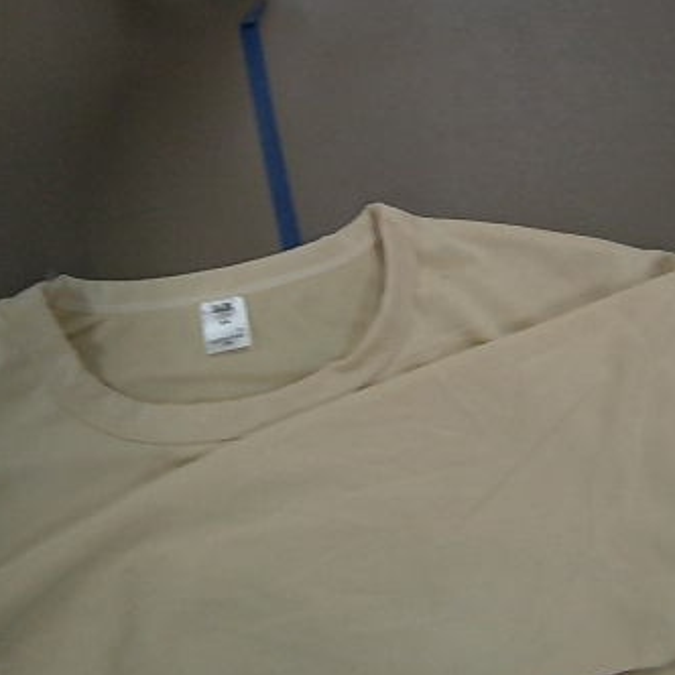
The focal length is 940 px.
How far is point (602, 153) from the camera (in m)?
0.47
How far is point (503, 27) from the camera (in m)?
0.49
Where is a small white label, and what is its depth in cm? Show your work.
Location: (226, 326)
Edges: (220, 298), (229, 351)
Size in the image = √((229 - 220)² + (351 - 298)²) = 54 px
Real size ≈ 2.5 cm
Depth = focal length × real size / size in the image = 940 × 2.5 / 54 = 43.5 cm
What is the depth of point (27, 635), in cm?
39.2
